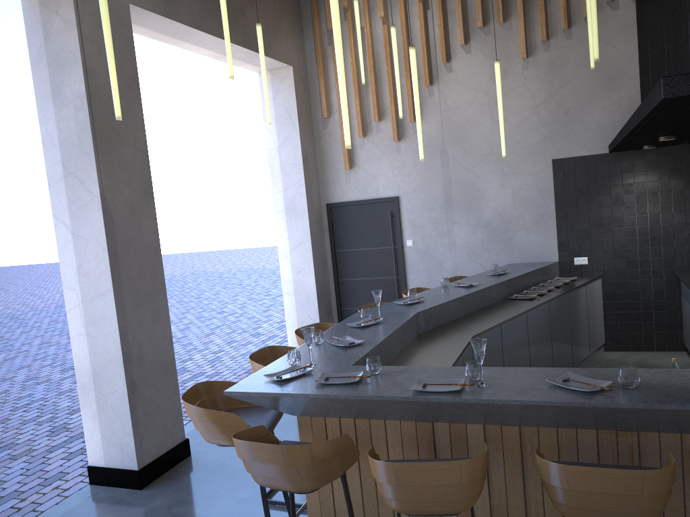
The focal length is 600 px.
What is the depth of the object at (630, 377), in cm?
266.5
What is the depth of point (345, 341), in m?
4.04
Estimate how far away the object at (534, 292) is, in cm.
610.4
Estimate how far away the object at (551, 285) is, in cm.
644.9
